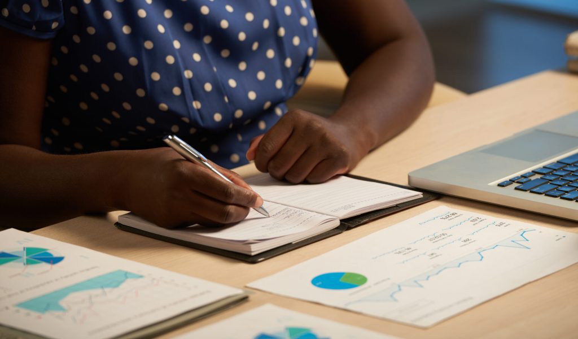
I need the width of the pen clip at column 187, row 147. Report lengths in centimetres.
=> 0.5 cm.
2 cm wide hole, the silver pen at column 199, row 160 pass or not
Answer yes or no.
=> Yes.
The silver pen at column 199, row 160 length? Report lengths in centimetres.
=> 12.3 cm.
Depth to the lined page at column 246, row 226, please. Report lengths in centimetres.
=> 113.3 cm.
